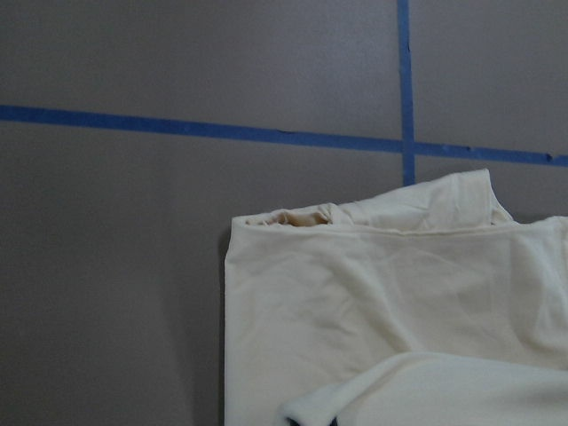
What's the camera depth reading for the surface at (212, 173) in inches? 11.3 inches.
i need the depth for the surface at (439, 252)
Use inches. 11.9 inches.
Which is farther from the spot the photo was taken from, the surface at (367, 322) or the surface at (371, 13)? The surface at (371, 13).
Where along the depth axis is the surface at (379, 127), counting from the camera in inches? 12.4 inches.
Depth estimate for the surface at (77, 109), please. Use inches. 10.8 inches.
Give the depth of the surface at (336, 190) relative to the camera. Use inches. 11.9 inches.
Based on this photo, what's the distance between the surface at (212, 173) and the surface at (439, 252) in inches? 6.9 inches.
